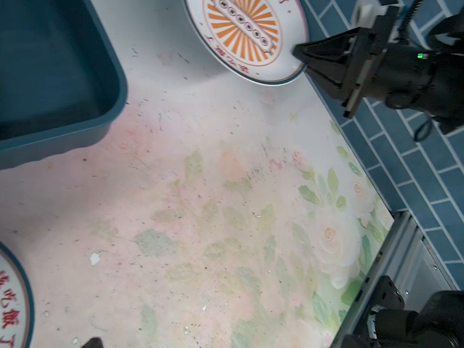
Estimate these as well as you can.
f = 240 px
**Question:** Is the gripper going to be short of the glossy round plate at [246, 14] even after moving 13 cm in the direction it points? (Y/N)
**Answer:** Y

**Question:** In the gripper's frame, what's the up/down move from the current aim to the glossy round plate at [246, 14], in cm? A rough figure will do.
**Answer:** 15 cm up

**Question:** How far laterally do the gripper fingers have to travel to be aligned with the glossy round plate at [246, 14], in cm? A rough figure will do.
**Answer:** 4 cm right

